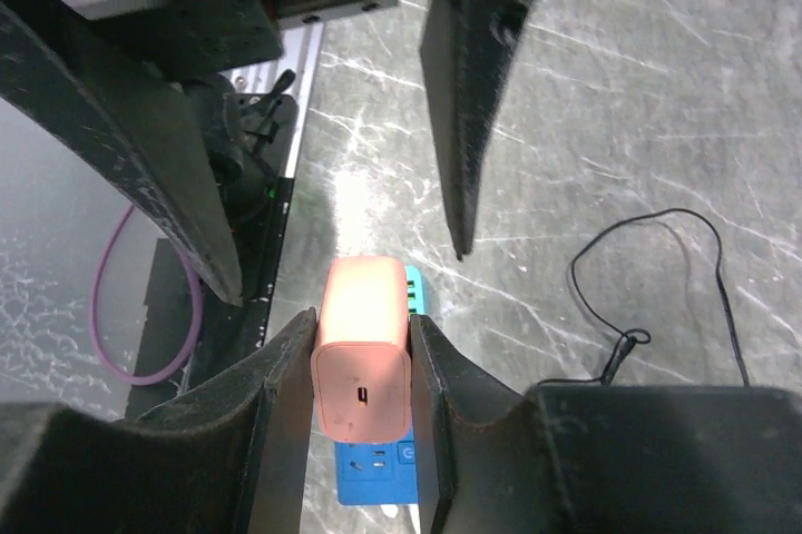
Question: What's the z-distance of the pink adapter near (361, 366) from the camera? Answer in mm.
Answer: 130 millimeters

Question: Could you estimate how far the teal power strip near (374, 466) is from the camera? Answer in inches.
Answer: 11.5 inches

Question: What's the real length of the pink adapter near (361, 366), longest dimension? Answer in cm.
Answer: 5.7 centimeters

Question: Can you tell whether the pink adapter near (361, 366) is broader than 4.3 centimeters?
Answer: no

